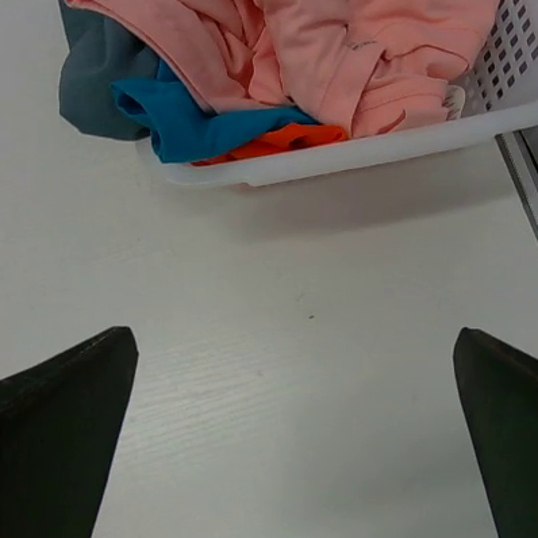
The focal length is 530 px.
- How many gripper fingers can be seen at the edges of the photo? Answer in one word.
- Two
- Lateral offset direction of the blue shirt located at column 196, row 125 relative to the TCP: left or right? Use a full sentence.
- The blue shirt located at column 196, row 125 is positioned to the gripper's left.
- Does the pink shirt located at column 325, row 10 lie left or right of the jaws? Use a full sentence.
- Relative to the gripper, the pink shirt located at column 325, row 10 is on the right.
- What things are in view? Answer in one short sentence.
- A white basket of pink, blue, orange and grey clothes sits on a white surface, with two dark gripper fingers in front.
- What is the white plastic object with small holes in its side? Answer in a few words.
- A laundry basket
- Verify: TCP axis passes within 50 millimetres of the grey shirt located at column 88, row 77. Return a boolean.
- false
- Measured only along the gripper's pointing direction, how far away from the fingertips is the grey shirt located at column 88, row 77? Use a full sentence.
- The forward distance from the fingertips along the gripper's axis to the grey shirt located at column 88, row 77 is 177 millimetres.
